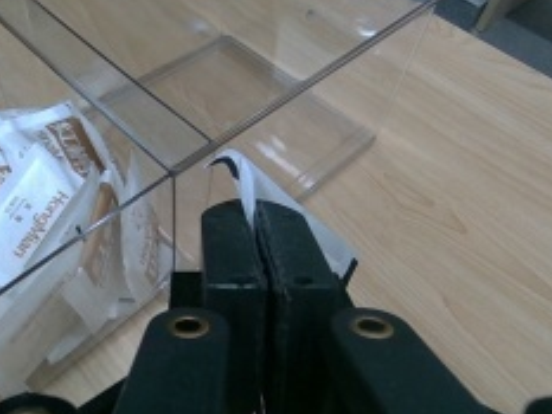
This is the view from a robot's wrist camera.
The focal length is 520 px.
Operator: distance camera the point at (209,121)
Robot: 35.6 cm
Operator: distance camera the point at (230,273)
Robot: 8.2 cm
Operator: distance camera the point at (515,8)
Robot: 164.4 cm
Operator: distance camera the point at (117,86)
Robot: 21.4 cm
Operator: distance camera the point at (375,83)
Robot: 29.4 cm
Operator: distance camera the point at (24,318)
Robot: 19.1 cm
